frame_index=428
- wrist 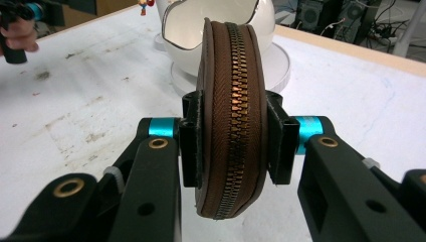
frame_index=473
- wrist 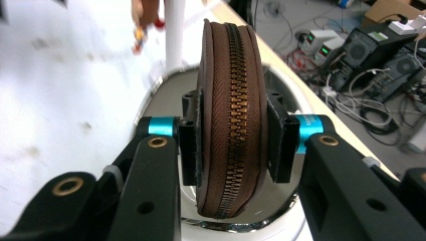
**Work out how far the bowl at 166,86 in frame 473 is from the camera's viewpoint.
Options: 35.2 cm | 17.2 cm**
17.2 cm

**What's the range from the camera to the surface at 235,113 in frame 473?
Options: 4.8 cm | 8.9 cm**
8.9 cm

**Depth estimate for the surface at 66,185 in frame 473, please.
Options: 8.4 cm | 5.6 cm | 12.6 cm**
5.6 cm

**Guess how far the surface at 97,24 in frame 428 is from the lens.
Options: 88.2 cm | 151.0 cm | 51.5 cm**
51.5 cm

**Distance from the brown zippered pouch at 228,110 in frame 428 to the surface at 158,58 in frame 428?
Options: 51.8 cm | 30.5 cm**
30.5 cm

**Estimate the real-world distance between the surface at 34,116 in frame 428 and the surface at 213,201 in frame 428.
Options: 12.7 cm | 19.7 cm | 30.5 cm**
30.5 cm

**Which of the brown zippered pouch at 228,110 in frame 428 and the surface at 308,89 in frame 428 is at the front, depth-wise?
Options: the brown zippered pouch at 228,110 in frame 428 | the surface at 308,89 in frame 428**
the brown zippered pouch at 228,110 in frame 428

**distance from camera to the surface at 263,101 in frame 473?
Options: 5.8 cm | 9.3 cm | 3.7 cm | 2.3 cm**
9.3 cm

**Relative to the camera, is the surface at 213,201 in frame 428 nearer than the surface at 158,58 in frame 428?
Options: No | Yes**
Yes

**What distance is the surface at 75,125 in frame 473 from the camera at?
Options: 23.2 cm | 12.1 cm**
23.2 cm

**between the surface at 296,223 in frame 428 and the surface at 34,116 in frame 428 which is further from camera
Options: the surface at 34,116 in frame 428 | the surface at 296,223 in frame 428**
the surface at 34,116 in frame 428

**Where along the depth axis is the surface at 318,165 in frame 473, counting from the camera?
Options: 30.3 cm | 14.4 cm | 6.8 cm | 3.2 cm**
6.8 cm

